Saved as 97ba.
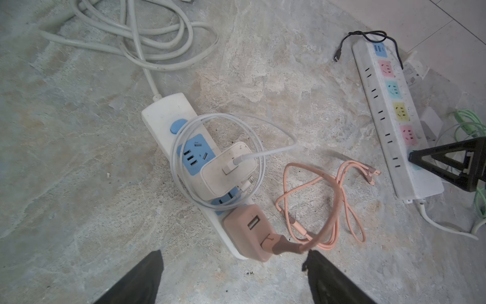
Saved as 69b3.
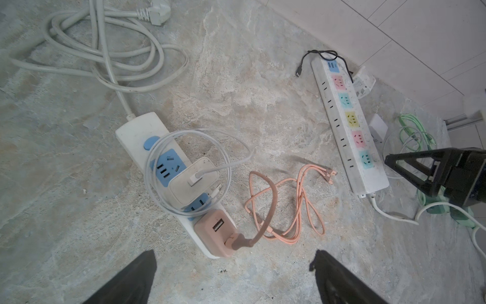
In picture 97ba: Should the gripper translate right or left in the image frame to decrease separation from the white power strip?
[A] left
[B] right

B

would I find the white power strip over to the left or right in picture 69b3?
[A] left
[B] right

B

